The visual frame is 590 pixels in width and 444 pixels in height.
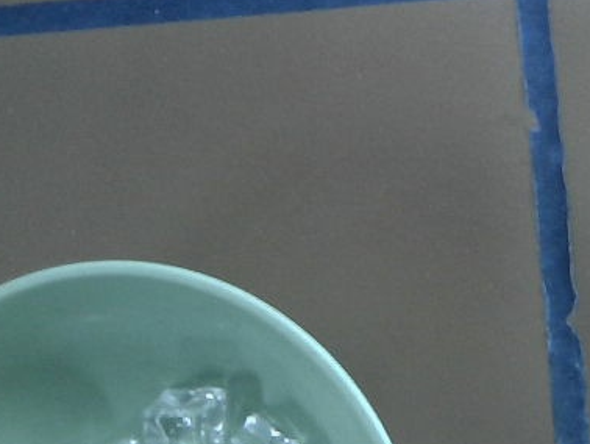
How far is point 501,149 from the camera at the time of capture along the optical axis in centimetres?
20.9

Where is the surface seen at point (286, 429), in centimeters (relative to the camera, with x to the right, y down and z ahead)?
(-0.2, 5.7, 20.3)

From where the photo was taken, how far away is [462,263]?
209 mm

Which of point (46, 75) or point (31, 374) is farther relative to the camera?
point (46, 75)

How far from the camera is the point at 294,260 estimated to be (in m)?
0.215

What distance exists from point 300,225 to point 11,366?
0.086 m

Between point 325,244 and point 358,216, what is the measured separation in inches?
0.50

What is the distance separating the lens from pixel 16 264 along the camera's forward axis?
0.743 ft

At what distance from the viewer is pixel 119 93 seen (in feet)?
0.738

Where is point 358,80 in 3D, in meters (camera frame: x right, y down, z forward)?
(0.019, -0.043, 0.216)

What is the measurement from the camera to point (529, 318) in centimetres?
20.5

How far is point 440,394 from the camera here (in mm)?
208

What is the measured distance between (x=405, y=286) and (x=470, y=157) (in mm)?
43

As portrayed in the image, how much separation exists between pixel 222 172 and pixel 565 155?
10.2cm

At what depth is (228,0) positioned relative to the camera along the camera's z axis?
0.729ft

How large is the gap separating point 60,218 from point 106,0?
6.9 centimetres

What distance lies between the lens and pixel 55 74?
228 millimetres

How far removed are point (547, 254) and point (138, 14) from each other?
0.144 m

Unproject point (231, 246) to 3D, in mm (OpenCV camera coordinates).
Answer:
(-19, 7, 218)

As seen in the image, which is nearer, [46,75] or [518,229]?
[518,229]
